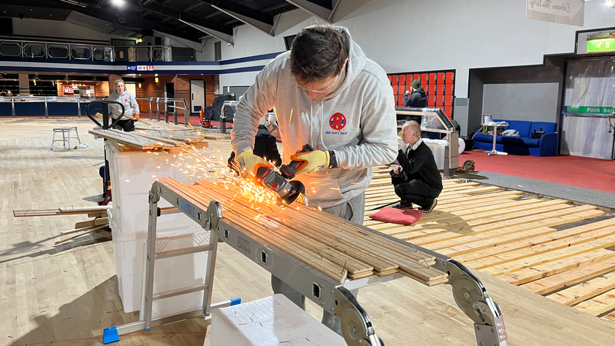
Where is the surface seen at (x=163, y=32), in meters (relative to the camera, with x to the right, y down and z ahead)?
(-8.16, -7.96, 25.56)

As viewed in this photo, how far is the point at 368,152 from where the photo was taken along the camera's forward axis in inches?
70.6

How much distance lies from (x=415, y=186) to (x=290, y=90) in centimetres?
315

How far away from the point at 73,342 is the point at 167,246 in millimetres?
672

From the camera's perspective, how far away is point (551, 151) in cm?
1005

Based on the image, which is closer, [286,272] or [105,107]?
[286,272]

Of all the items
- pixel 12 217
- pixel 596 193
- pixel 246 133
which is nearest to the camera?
pixel 246 133

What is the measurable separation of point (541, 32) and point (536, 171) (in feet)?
10.9

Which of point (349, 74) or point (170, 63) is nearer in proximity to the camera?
point (349, 74)

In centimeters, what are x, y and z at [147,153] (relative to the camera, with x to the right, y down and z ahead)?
(-96, -12, 270)

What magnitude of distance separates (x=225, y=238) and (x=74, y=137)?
11.6 meters

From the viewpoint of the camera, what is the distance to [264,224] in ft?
4.97

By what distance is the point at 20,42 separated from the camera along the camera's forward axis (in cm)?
2225

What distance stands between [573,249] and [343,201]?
113 inches

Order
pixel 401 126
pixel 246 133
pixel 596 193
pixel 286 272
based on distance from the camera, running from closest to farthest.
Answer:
pixel 286 272 < pixel 246 133 < pixel 596 193 < pixel 401 126

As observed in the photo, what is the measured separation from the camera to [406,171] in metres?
4.76

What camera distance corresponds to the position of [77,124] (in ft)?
53.7

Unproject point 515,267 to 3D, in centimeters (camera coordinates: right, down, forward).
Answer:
(158, 72, 342)

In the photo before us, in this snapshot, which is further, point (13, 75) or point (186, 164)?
point (13, 75)

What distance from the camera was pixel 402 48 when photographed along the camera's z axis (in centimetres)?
1274

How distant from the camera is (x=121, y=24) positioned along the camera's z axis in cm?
2558

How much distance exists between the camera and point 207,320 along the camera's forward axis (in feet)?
8.86

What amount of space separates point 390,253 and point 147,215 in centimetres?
193
